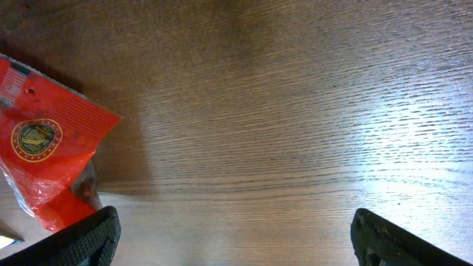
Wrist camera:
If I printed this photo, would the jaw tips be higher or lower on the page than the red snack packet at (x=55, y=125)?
lower
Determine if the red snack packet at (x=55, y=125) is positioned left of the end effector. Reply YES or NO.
YES
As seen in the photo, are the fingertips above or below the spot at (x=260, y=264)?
above
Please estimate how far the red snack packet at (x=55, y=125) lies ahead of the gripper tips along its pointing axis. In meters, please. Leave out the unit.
0.062
